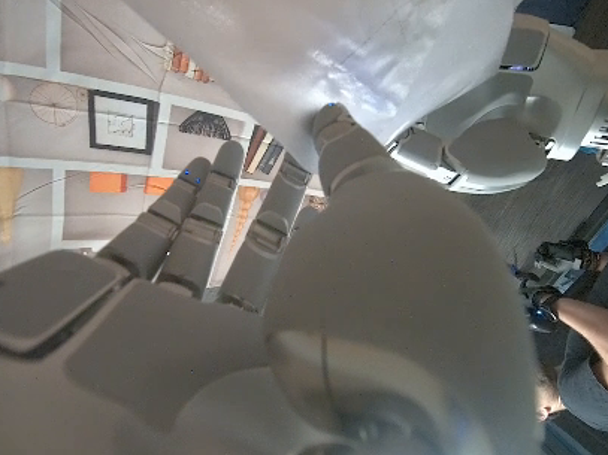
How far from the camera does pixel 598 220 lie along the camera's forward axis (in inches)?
58.31

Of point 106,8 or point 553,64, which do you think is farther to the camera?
point 106,8

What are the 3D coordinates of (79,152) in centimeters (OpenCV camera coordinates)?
(-39.9, -12.3, 55.2)

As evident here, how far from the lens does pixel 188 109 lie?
2.041 ft

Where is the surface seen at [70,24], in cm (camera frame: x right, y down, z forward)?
(-34.7, -27.9, 46.1)

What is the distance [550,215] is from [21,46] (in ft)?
6.36

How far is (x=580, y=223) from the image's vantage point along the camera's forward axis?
1535mm

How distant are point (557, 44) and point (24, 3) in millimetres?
604

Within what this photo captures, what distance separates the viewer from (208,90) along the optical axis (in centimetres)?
62.4

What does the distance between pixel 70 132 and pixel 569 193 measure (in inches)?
72.86

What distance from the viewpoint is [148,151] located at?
2.030 feet

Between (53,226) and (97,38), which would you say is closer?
(97,38)

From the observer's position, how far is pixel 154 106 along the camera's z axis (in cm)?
58.4

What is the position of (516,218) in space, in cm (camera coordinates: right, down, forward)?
(104.8, -4.1, 178.0)

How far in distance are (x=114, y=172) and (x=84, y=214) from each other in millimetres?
99

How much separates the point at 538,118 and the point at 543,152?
21 millimetres

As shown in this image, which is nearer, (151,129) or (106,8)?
(106,8)

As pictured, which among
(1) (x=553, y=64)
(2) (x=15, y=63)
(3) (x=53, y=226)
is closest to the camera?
(1) (x=553, y=64)

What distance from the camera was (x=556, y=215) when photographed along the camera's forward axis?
5.295ft

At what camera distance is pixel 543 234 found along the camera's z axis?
1676 mm

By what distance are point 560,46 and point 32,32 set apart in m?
0.61

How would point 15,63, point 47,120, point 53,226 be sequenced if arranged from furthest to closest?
point 53,226 → point 47,120 → point 15,63

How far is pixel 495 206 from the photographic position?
1865 mm
